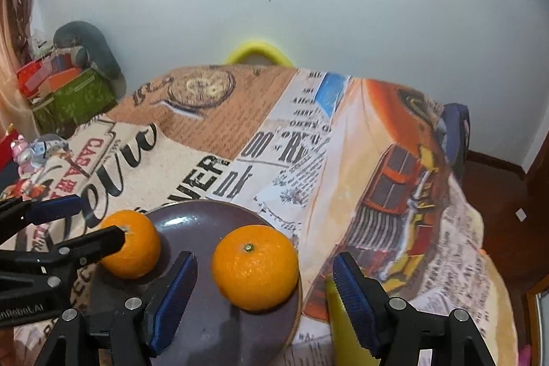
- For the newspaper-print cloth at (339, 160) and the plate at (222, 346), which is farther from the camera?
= newspaper-print cloth
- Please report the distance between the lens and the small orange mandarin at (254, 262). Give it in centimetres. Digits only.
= 16
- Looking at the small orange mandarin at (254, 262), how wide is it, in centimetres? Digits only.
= 6
